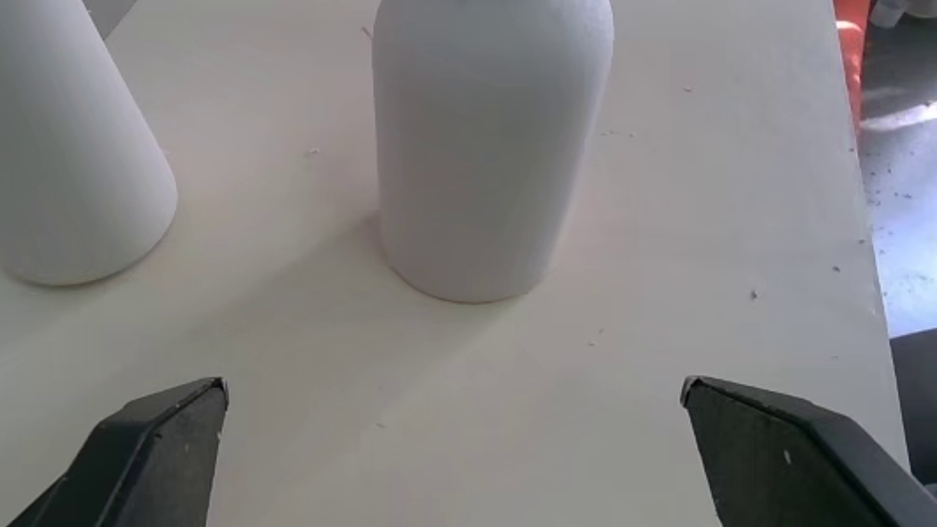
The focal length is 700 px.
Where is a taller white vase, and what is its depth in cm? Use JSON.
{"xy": [495, 23], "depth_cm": 18.2}
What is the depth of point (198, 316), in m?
0.271
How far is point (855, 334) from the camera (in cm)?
25.8
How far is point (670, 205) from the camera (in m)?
0.297
